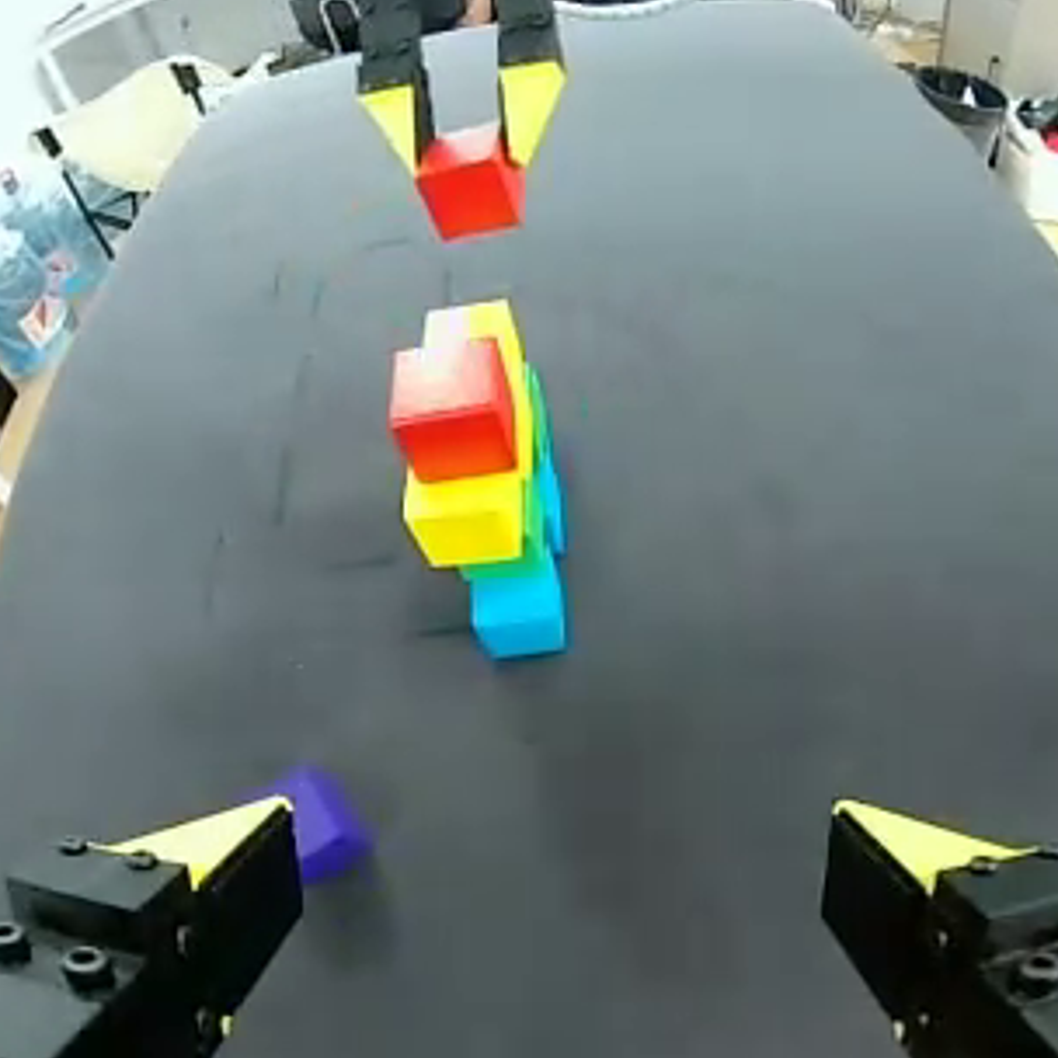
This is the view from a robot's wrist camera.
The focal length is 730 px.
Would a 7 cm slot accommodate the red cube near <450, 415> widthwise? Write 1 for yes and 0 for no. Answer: 1
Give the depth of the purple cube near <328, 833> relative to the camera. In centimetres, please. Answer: 23.0 cm.
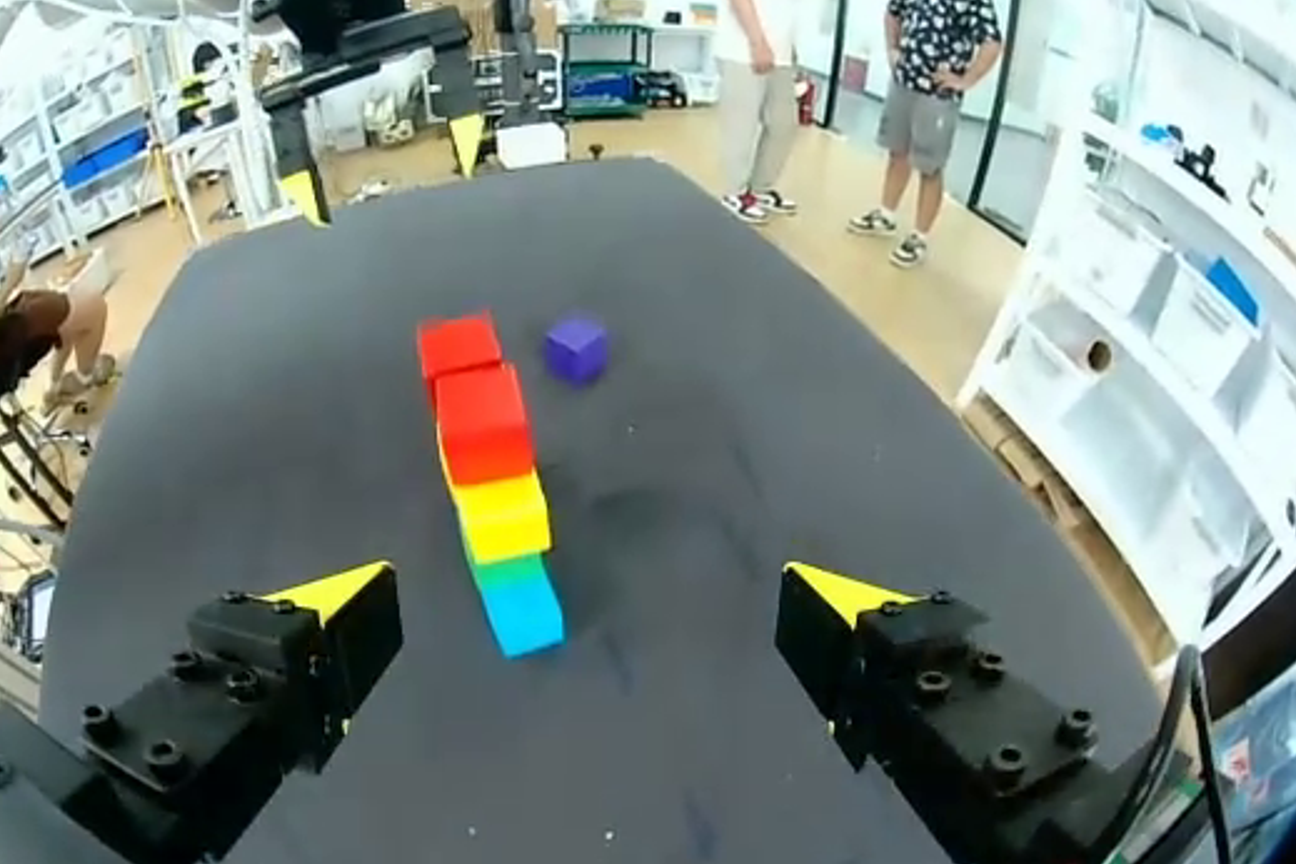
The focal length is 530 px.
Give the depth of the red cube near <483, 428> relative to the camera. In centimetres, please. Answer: 17.0 cm.
